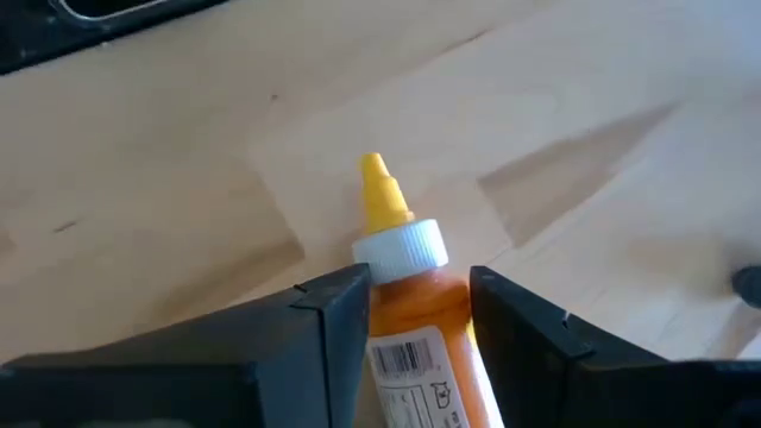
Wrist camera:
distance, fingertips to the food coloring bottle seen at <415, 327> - 1.4 cm
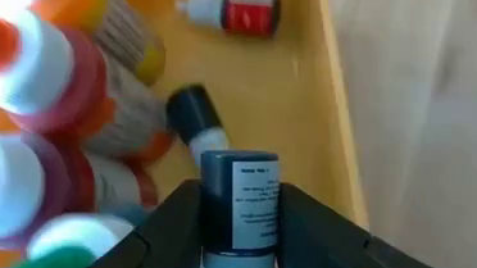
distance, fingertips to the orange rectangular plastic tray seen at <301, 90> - 8.9 cm
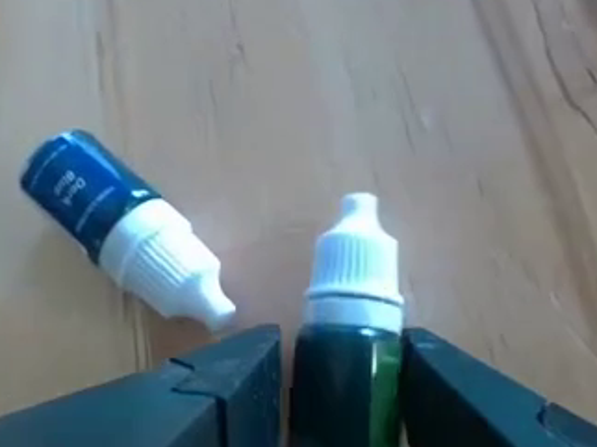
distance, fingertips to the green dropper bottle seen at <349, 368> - 1.3 cm
